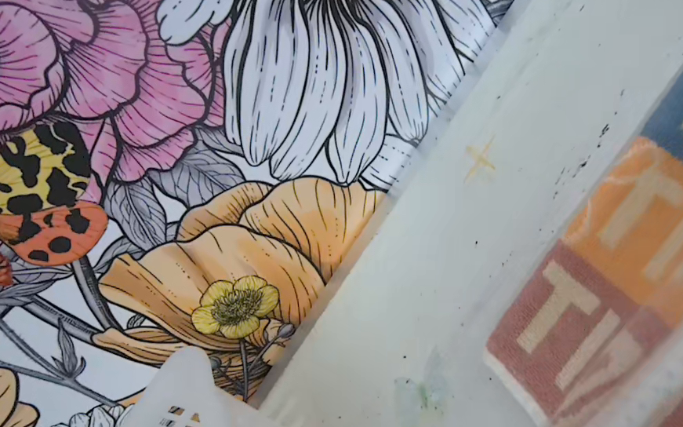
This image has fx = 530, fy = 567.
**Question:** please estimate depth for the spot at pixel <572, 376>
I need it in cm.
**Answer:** 23.5

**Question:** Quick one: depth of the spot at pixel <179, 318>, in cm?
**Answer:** 44.5

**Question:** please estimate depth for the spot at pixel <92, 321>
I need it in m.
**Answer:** 0.424

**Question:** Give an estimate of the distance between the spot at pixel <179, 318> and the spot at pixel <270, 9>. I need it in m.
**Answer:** 0.225

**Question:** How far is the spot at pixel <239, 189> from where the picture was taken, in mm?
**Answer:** 413

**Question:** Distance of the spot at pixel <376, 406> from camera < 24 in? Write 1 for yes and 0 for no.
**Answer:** 1

